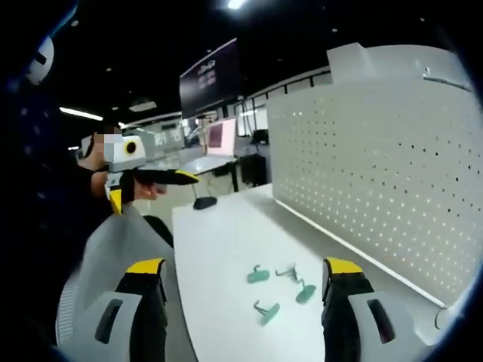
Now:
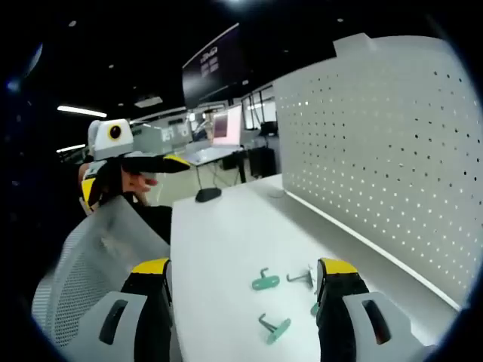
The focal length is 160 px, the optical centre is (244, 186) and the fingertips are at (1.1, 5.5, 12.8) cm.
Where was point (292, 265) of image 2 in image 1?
[280, 262]
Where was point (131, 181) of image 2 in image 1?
[142, 190]
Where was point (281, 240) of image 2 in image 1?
[271, 242]
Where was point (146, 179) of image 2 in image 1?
[157, 189]
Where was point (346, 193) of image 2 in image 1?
[330, 201]
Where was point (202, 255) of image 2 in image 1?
[203, 256]
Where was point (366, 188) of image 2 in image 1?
[351, 196]
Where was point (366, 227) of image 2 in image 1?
[346, 231]
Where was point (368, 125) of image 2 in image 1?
[358, 135]
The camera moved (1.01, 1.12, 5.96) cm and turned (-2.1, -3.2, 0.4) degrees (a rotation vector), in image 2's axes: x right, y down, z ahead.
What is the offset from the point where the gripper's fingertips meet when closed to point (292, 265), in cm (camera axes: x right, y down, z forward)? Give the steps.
Same point in image 1: (280, 262)
Lens distortion: too large to triangulate
Depth by eye ~ 25.3 cm
Right of the camera ~ 8.7 cm
Down from the camera ~ 14.3 cm
From the fingertips = (right, down, depth) - fingertips = (8.7, 14.3, 25.3) - (1.1, 5.5, 12.8) = (7.6, 8.8, 12.5) cm
Is that point where the fingertips would close? no
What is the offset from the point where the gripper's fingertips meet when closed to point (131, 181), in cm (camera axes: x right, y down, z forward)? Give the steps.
Same point in image 1: (142, 190)
Lens distortion: too large to triangulate
Depth by eye ~ 25.1 cm
Right of the camera ~ -21.5 cm
Down from the camera ~ -0.9 cm
From the fingertips = (right, down, depth) - fingertips = (-21.5, -0.9, 25.1) - (1.1, 5.5, 12.8) = (-22.6, -6.4, 12.3) cm
Is that point where the fingertips would close? no
